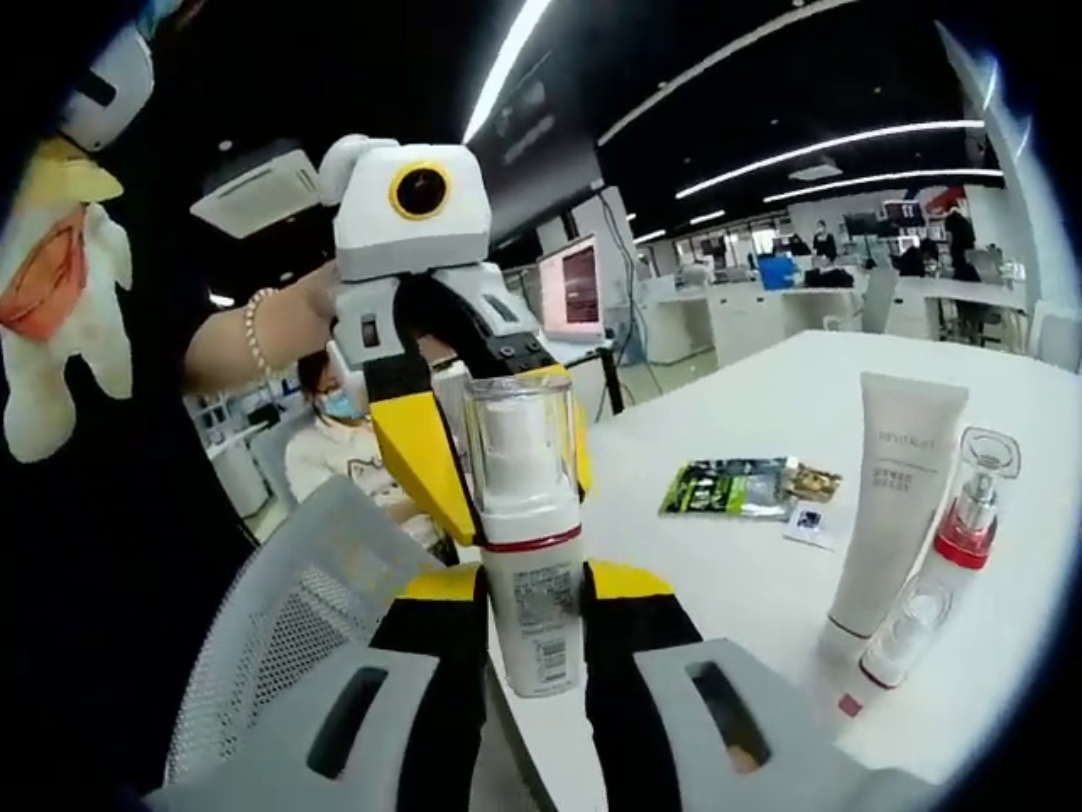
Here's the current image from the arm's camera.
Before I do anything, I need to know how wide the small bottle at column 519, row 418 is. I need it in cm. Return JSON.
Answer: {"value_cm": 2.7}
What is the distance between the camera and the small bottle at column 519, row 418? I need it in cm. Return JSON.
Answer: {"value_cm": 9.2}
